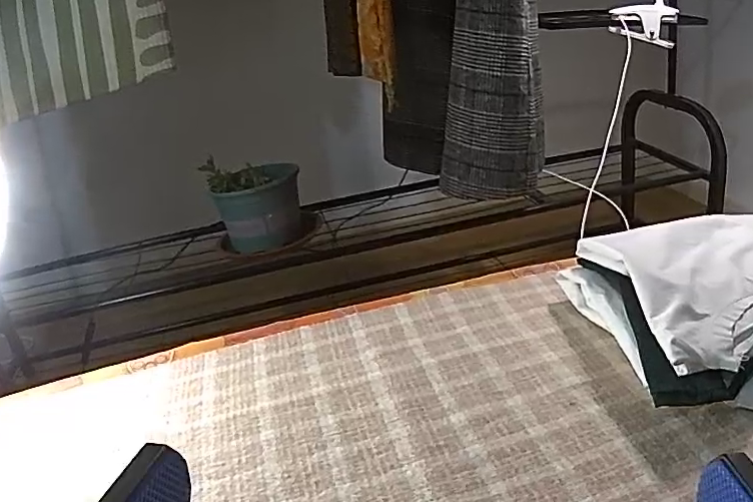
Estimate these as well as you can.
To protect a centred gripper from the potted plant, on which side should a bumper pad go, left or right? Answer: left
Which side of the photo is the white garment at (727, 290) on, left or right? Answer: right
